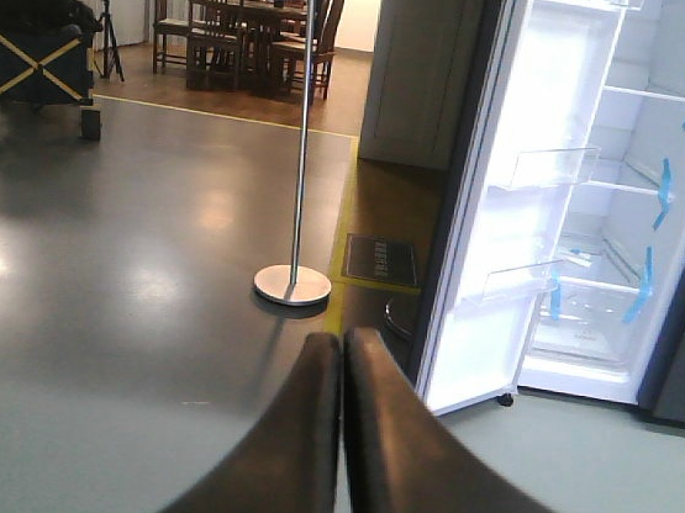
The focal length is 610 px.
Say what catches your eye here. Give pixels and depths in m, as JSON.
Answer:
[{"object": "door", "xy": [539, 170], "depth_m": 1.320}, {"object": "cart", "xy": [33, 52], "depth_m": 3.164}]

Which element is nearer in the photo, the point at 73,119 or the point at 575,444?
the point at 575,444

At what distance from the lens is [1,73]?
3157 mm

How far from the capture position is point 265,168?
3.435 m

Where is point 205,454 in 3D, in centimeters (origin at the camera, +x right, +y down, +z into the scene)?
(-30.5, 44.0, 139.6)

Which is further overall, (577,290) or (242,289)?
(242,289)

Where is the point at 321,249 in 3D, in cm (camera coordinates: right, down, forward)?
(-8.7, -2.8, 251.3)

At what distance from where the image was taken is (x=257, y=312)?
198.0cm

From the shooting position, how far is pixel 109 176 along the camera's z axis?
2.966 m

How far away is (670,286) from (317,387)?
69.37 inches

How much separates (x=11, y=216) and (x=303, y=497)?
268.7 centimetres

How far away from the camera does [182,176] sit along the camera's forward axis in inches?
122.42

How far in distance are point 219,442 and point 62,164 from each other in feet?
6.997

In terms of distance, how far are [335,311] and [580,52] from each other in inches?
44.33

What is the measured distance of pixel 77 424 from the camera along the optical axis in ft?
4.694

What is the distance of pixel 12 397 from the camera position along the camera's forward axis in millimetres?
1482

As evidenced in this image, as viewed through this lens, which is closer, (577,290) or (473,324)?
(473,324)

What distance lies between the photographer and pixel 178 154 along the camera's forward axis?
3.437m
